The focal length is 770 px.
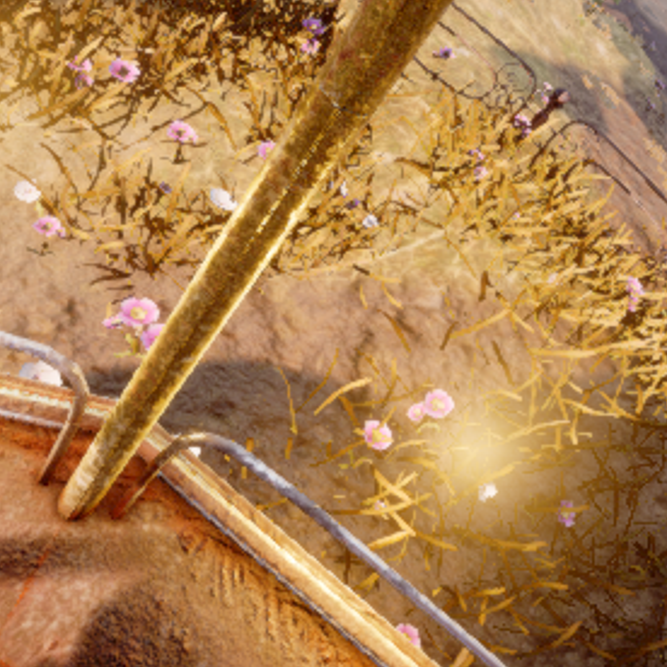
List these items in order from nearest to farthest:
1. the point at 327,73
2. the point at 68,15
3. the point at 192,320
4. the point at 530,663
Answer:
the point at 327,73 → the point at 192,320 → the point at 530,663 → the point at 68,15

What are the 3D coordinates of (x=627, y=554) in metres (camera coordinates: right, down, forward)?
(1.76, 1.28, 4.54)

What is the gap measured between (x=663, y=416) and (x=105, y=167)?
3990mm

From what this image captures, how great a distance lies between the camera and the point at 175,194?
176 inches

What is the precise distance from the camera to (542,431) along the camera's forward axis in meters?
4.59

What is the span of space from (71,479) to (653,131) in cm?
953

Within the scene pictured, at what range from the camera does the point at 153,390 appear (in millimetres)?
1751

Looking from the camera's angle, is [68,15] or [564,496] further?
[68,15]

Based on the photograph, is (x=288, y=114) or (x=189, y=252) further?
(x=288, y=114)

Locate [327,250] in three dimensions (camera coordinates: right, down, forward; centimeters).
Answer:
(-1, -53, 468)

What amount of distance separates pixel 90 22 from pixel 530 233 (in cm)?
316

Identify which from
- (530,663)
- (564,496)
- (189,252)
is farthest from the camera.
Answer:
(189,252)

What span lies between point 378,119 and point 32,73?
246 centimetres

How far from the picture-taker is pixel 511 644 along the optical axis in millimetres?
3980

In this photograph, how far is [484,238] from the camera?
523cm

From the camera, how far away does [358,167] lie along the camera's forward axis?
501 centimetres

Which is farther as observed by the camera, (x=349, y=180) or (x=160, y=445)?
(x=349, y=180)

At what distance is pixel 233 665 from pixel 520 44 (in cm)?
768

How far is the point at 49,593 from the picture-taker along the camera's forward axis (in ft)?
7.40

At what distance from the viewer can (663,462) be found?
4691 millimetres

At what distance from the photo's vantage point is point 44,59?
5036 mm

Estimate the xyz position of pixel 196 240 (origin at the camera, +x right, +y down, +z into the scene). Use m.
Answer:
(-0.74, -0.56, 4.50)

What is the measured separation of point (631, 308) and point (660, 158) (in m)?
4.94
